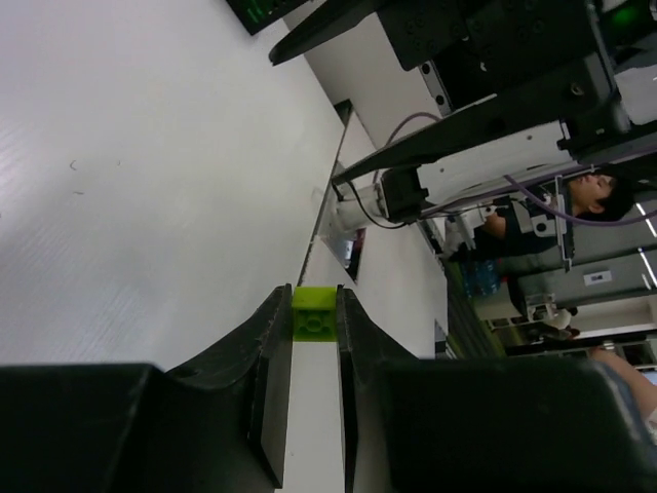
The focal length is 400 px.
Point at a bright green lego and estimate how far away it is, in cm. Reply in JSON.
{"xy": [313, 303], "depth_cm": 14.0}
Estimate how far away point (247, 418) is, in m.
0.063
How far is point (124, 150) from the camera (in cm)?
36.2
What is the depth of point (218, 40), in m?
0.528
